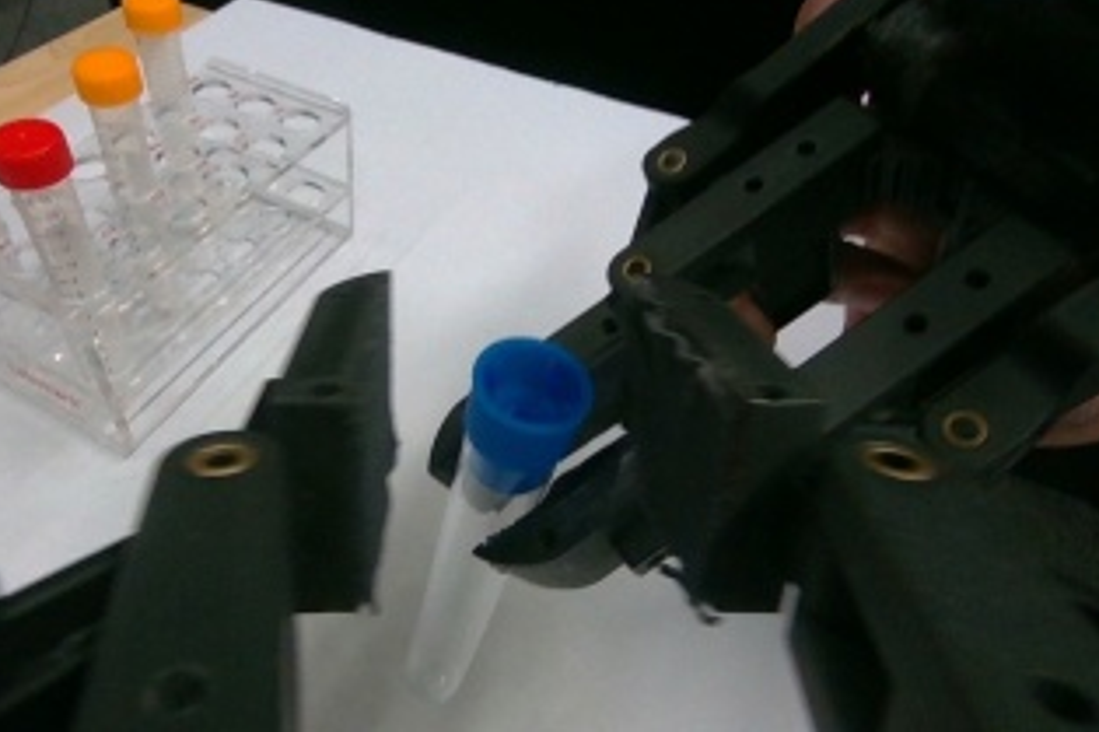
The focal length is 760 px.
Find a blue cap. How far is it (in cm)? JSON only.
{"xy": [530, 397], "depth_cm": 10.9}
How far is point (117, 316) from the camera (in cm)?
25.5
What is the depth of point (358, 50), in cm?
51.5
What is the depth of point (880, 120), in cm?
12.9
